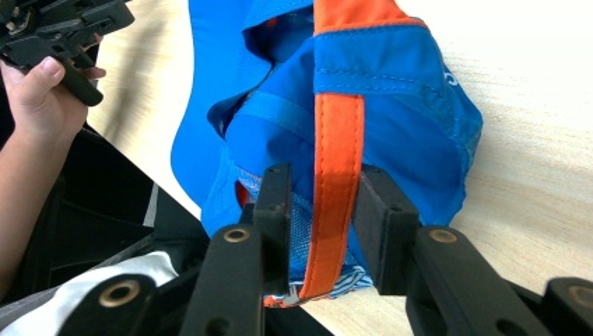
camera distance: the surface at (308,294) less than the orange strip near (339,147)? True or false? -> false
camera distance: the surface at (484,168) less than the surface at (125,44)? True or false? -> true
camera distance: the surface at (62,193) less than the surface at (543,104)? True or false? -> false
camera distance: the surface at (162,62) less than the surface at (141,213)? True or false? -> true
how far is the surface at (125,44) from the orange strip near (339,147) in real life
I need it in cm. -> 46 cm
